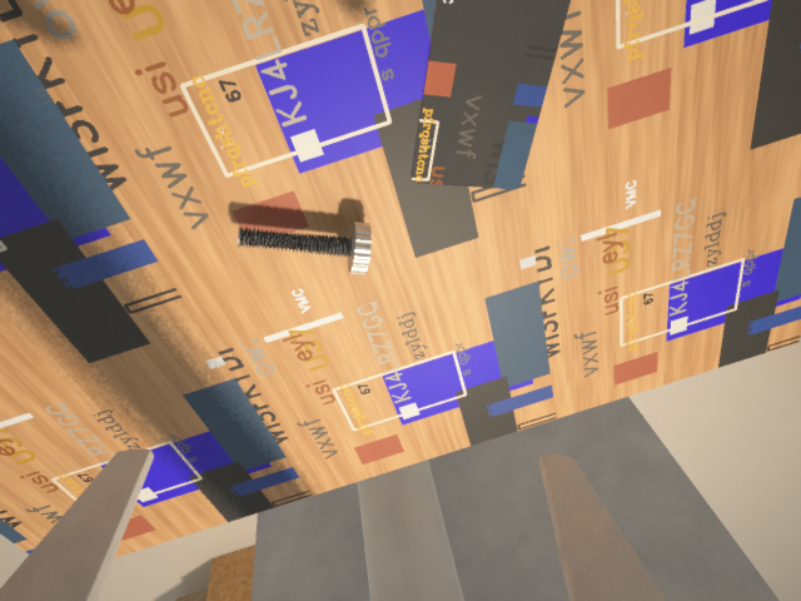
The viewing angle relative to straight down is 36 degrees.
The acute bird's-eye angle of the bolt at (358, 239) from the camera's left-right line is 11 degrees.
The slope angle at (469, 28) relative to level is 0 degrees.
